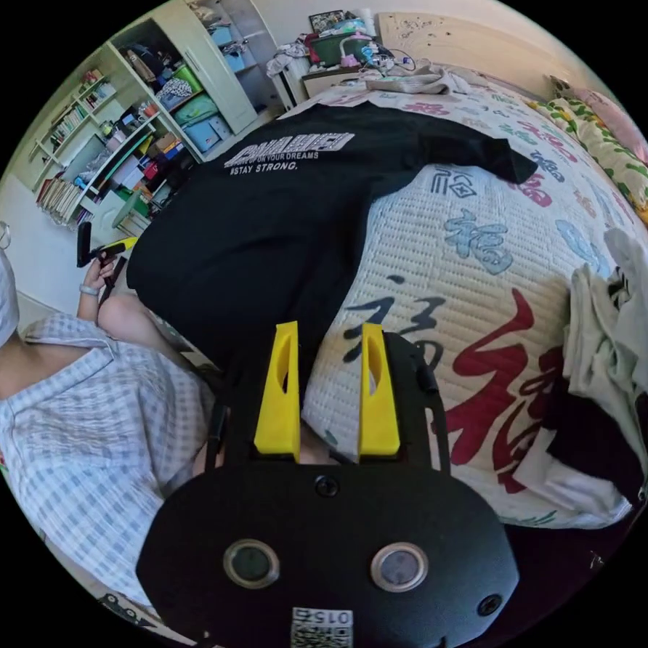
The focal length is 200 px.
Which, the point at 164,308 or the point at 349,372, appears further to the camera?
the point at 164,308

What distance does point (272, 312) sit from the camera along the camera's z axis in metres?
0.23

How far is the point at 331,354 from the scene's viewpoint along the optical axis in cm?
19.2

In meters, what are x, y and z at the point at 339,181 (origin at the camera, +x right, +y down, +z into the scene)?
(0.022, -0.212, 0.262)

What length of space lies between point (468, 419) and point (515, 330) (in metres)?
0.10

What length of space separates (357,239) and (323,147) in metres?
0.26

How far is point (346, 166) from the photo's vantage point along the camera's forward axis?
27.0cm

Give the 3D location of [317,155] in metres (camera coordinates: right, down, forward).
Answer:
(-0.015, -0.304, 0.300)

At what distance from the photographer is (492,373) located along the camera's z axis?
14.1 cm

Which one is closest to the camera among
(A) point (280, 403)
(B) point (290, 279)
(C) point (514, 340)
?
(A) point (280, 403)

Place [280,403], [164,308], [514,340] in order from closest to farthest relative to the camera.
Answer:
1. [280,403]
2. [514,340]
3. [164,308]

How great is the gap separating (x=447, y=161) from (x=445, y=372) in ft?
1.01

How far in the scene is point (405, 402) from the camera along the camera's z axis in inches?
2.78

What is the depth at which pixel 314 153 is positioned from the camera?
304 mm

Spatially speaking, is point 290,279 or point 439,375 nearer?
point 439,375

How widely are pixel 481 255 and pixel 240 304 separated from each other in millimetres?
292

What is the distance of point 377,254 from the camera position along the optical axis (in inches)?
8.43

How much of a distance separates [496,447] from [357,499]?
0.18 meters

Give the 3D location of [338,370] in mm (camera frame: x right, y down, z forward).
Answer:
(14, 43, 185)

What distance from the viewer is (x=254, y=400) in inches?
2.85

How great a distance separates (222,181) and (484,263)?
0.53m

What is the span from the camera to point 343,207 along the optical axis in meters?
0.24

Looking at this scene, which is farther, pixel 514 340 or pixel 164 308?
pixel 164 308
